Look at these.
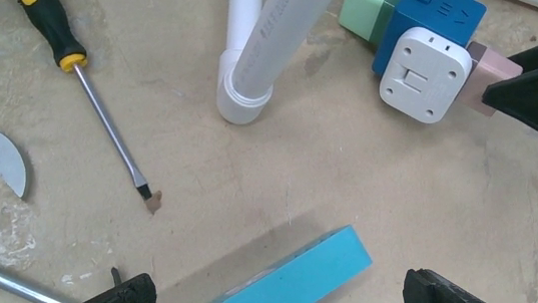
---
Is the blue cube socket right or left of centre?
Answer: right
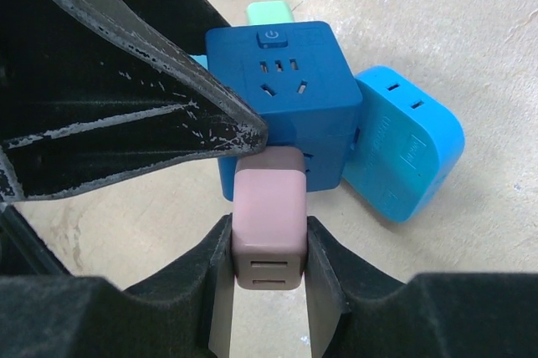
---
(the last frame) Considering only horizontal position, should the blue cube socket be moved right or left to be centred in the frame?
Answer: left
